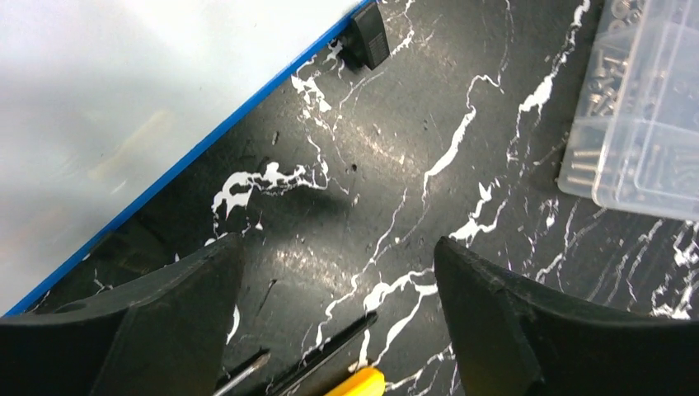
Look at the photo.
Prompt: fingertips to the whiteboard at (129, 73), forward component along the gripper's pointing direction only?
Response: 68 millimetres

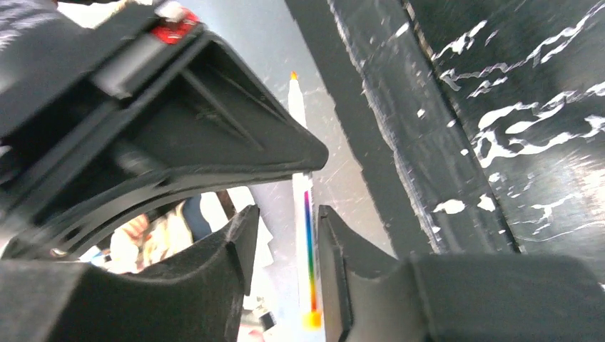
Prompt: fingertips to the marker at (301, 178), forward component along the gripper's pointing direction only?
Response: 16 millimetres

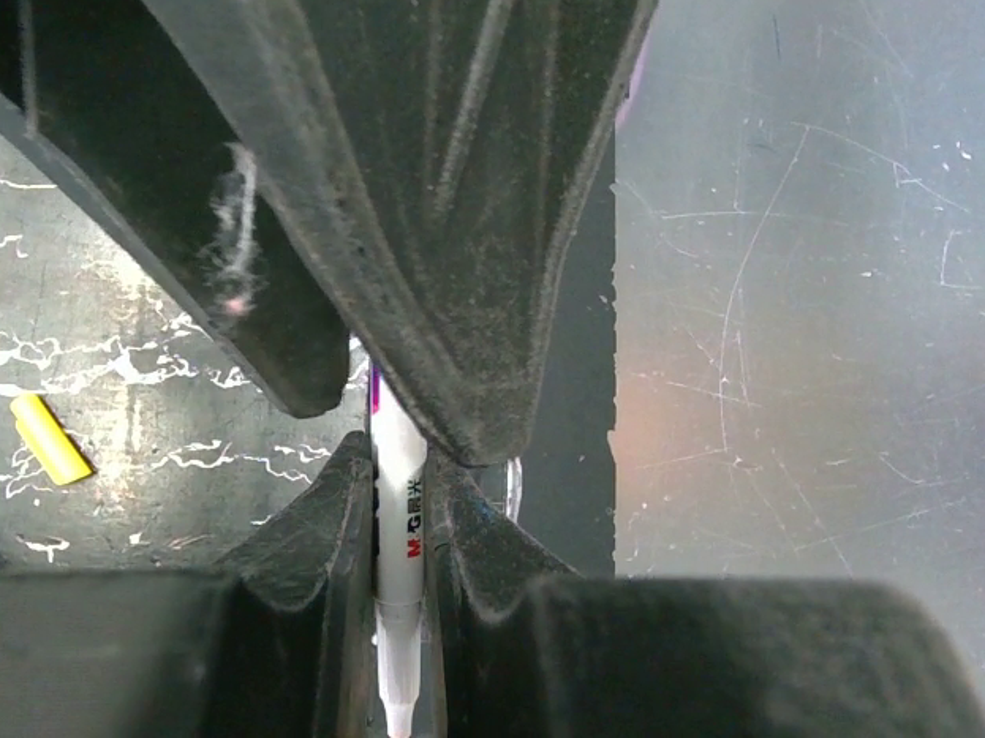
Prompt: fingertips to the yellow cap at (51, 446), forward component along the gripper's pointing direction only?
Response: 72 millimetres

